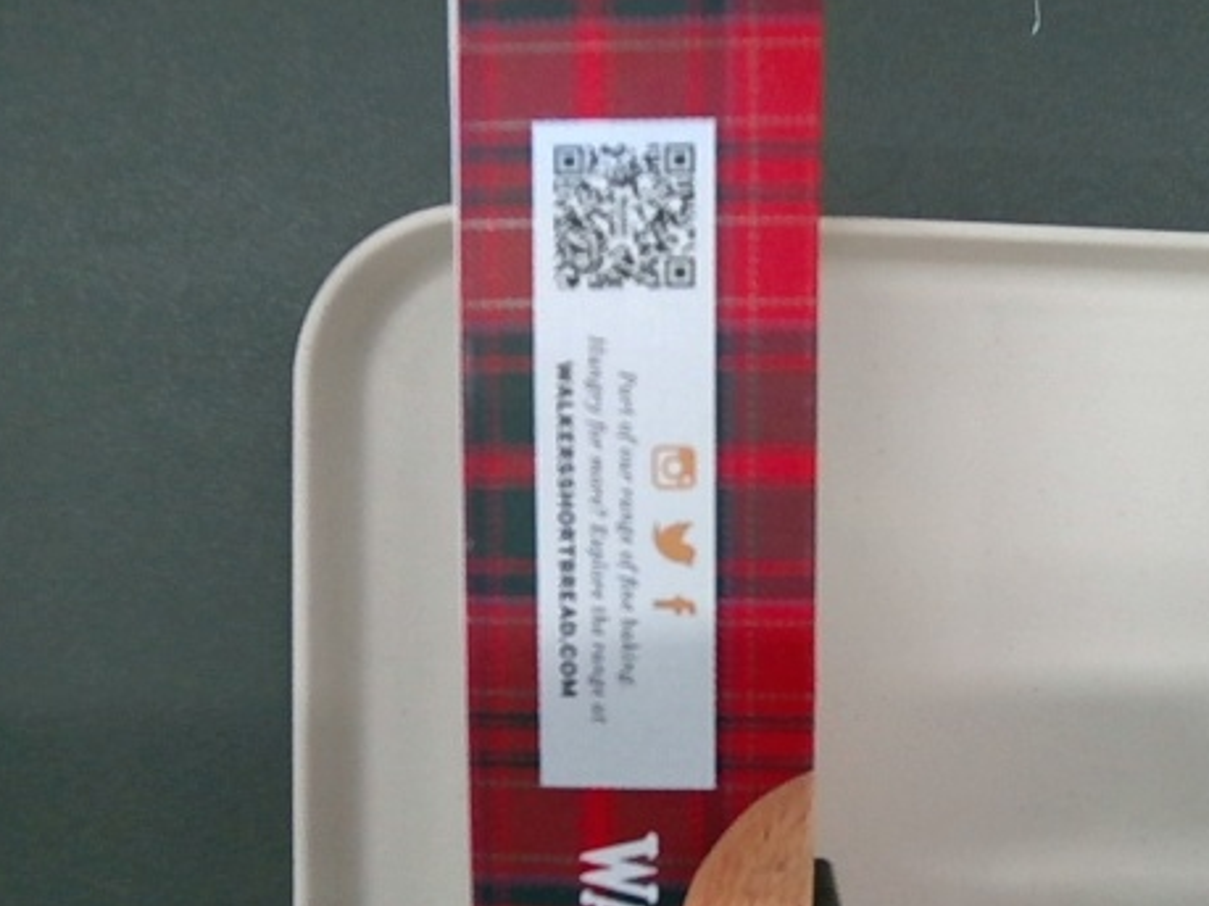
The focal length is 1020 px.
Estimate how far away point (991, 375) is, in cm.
20.9
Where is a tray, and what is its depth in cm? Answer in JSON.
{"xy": [1191, 730], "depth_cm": 21.5}
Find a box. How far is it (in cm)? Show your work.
Location: (636, 69)
Edges: (467, 563), (813, 558)
Apparent size = √((813 - 467)² + (563 - 558)²) = 346 px
Actual size ≈ 3.8 cm
Distance = focal length · actual size / apparent size = 1020 · 3.8 / 346 = 11.2 cm
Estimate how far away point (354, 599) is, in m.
0.204
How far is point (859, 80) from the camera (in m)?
0.207
